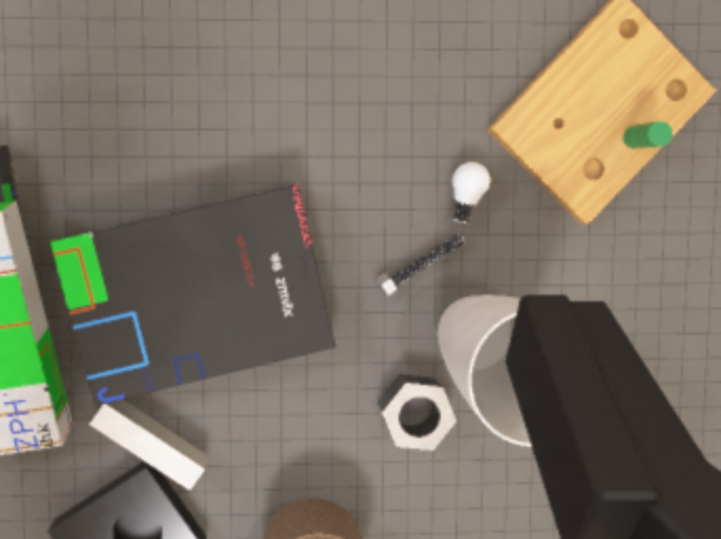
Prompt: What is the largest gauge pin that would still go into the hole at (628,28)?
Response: 1 centimetre

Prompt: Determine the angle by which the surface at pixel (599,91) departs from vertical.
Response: 90 deg

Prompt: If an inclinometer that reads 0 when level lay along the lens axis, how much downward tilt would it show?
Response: 79 deg

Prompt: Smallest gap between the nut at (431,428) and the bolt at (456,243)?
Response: 5 centimetres

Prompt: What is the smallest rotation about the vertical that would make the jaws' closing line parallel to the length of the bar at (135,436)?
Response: 36 deg

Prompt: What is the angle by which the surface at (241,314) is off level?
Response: 0 deg

